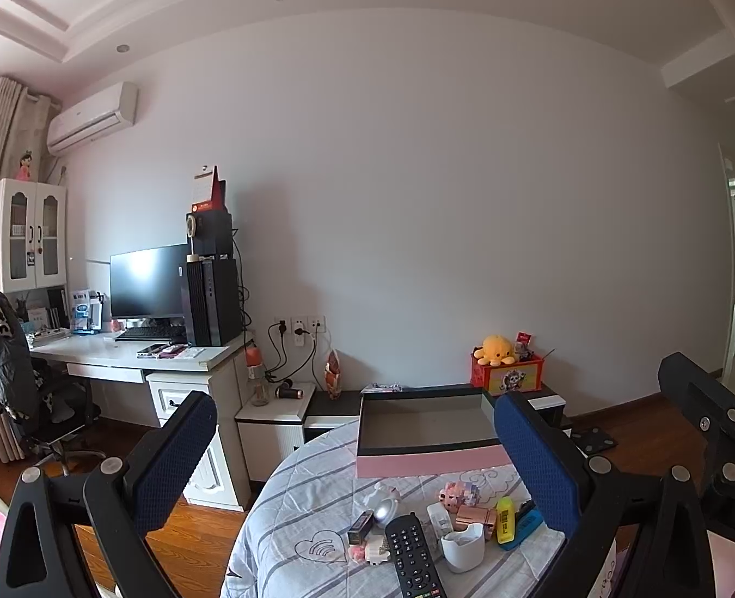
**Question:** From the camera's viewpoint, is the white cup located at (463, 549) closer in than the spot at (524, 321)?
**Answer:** Yes.

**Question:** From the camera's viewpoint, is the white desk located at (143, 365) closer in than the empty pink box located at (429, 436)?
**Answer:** No.

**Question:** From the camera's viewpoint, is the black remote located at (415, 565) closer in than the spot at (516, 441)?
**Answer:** No.

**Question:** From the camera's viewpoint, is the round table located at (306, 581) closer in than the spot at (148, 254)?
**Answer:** Yes.

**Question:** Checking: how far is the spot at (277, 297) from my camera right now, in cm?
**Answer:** 163.1 cm.

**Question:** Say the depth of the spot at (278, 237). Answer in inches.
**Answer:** 63.1 in.

